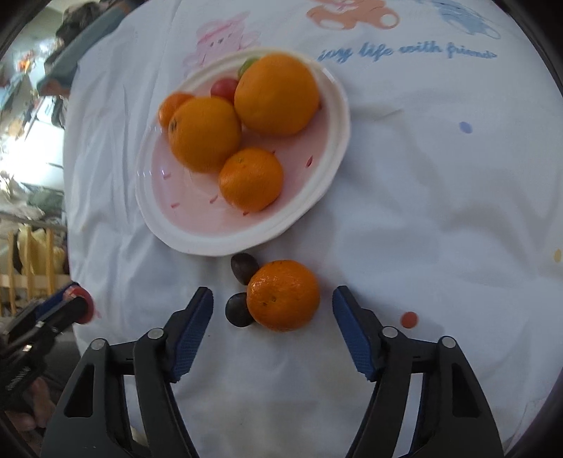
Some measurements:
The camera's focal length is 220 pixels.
less depth (the plate vs the loose mandarin) ... the loose mandarin
the loose mandarin real width ... 0.042 metres
